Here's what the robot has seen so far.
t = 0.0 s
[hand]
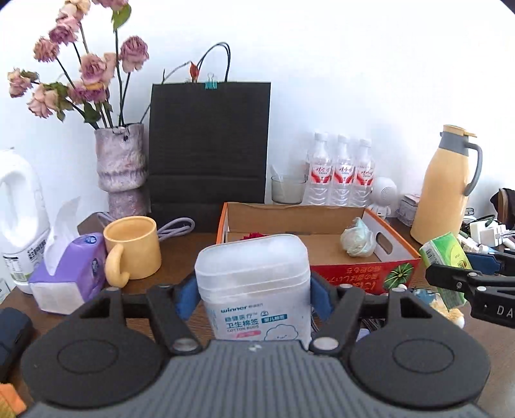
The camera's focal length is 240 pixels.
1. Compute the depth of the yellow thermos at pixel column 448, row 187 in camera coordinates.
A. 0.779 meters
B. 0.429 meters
B
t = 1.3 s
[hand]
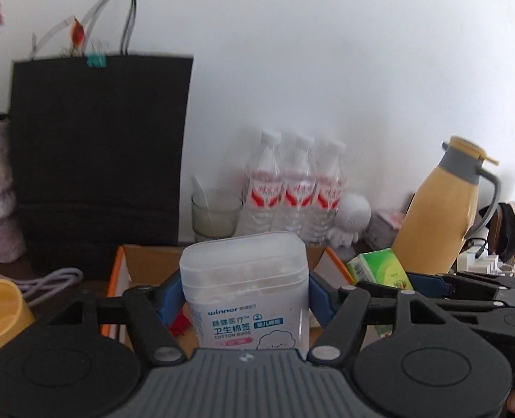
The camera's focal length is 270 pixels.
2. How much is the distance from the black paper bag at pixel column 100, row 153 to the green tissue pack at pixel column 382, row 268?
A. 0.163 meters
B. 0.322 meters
B
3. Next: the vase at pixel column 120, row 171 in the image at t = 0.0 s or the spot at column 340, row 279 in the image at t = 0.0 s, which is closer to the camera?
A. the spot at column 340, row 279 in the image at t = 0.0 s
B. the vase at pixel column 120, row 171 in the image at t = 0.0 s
A
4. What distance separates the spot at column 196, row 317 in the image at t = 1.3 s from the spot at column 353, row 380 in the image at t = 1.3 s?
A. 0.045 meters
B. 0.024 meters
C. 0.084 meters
C
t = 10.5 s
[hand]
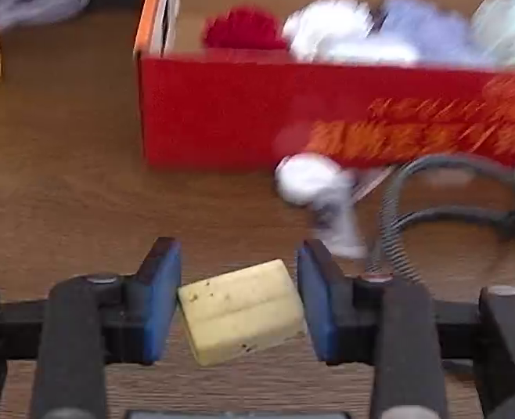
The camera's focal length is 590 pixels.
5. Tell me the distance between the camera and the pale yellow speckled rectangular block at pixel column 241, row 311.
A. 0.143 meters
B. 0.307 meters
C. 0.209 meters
A
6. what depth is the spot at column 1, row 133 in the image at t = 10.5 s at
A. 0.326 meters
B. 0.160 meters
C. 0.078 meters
A
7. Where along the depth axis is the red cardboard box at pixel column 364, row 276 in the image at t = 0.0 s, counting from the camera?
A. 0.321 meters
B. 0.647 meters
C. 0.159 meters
A
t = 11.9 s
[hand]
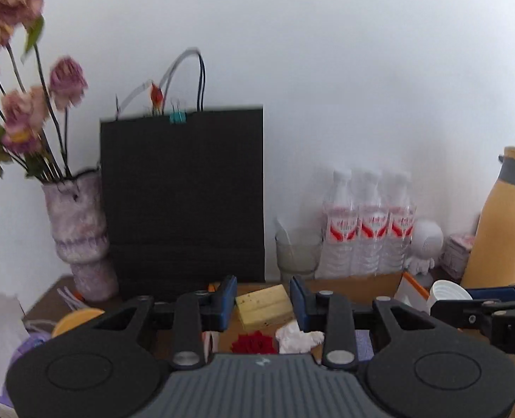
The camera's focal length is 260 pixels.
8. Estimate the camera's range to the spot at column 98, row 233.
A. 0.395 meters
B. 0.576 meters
A
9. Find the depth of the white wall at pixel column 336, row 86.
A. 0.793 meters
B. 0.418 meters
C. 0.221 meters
B
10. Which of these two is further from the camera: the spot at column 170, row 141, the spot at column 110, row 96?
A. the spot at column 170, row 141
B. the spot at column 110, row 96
B
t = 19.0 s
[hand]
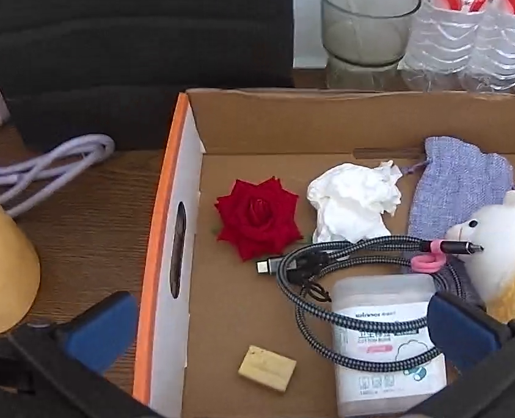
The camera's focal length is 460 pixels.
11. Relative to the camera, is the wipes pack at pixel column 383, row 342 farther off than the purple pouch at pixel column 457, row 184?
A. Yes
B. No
B
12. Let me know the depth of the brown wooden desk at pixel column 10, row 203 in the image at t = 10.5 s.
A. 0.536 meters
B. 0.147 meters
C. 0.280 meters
C
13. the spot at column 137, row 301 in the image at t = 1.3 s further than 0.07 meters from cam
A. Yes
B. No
A
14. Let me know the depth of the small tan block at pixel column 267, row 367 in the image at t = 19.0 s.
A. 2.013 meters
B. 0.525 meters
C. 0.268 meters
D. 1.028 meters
C
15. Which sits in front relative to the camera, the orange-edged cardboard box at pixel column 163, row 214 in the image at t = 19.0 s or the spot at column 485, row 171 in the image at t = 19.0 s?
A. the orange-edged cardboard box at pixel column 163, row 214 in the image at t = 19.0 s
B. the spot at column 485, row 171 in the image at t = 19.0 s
A
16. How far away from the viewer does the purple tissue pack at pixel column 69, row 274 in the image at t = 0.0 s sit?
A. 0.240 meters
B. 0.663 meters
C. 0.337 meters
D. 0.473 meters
A
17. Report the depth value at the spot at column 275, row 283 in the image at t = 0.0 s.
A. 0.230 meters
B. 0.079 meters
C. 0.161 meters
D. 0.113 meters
D
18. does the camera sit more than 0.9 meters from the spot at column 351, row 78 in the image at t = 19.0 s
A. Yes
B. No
B
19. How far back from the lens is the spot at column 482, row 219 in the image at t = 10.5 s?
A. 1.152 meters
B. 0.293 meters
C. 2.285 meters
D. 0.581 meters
B
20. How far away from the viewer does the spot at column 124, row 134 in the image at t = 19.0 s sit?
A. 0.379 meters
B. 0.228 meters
A
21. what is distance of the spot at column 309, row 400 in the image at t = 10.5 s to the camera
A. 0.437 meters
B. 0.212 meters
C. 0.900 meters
B
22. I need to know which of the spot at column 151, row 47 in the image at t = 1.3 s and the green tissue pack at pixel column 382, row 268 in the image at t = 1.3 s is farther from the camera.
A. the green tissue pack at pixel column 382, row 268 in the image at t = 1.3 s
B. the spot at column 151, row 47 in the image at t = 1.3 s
B
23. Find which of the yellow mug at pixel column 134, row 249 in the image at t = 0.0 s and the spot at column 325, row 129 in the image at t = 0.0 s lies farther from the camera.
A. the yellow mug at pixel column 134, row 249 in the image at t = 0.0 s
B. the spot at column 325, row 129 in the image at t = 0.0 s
B
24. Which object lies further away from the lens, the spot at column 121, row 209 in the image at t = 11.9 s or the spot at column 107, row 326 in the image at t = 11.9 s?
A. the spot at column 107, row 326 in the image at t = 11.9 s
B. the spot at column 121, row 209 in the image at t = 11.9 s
B
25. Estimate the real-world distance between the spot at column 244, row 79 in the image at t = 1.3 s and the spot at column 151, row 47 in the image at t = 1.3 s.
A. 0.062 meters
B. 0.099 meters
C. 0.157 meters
C
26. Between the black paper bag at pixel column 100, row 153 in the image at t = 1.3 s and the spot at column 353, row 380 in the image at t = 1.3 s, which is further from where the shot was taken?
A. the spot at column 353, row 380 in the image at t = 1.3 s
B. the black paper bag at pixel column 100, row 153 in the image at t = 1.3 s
B
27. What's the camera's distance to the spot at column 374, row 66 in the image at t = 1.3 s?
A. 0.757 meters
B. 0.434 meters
B
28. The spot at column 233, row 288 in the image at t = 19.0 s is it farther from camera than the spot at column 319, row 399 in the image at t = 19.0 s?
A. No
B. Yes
B
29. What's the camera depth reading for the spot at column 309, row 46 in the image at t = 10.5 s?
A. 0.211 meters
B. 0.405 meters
B
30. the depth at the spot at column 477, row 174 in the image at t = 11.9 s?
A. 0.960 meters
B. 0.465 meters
B
